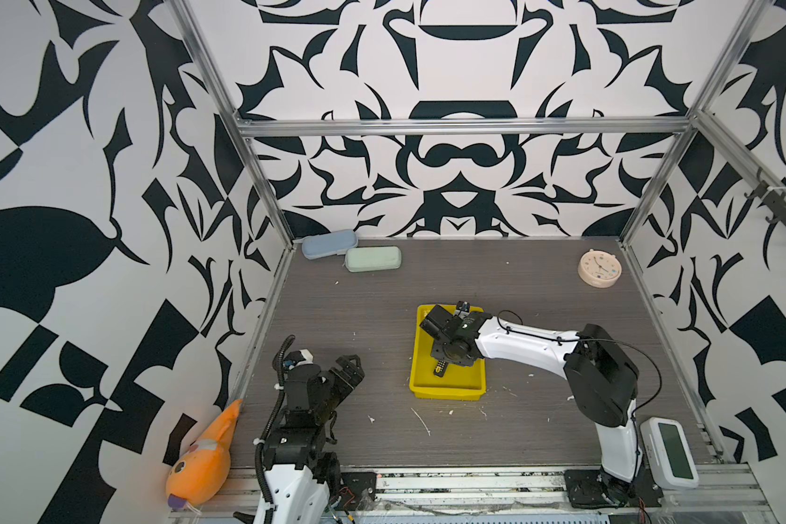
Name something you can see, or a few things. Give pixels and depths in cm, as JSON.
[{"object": "aluminium base rail", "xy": [399, 490], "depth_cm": 76.5}, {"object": "pink round clock", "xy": [597, 269], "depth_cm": 112.1}, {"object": "orange plush fish toy", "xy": [198, 473], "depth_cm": 68.9}, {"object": "green glasses case", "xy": [363, 258], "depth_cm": 114.3}, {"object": "blue glasses case", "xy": [322, 245], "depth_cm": 119.0}]
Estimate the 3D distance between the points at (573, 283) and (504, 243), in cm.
27.8
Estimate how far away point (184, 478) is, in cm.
69.3
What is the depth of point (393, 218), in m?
1.220
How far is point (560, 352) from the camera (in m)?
0.529
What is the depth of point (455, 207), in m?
1.187
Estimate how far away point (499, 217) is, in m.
1.225
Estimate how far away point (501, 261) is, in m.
1.177
